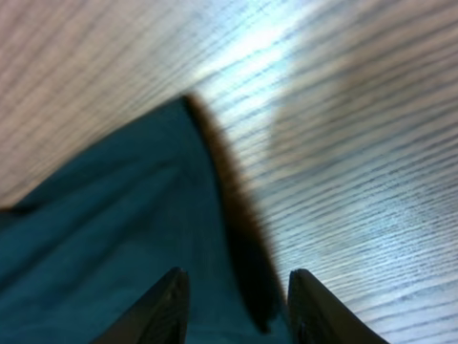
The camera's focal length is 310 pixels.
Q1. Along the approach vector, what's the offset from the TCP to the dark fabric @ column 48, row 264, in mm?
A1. 106 mm

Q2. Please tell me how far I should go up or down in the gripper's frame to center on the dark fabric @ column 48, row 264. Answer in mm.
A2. 87 mm down

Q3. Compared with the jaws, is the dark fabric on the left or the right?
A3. left

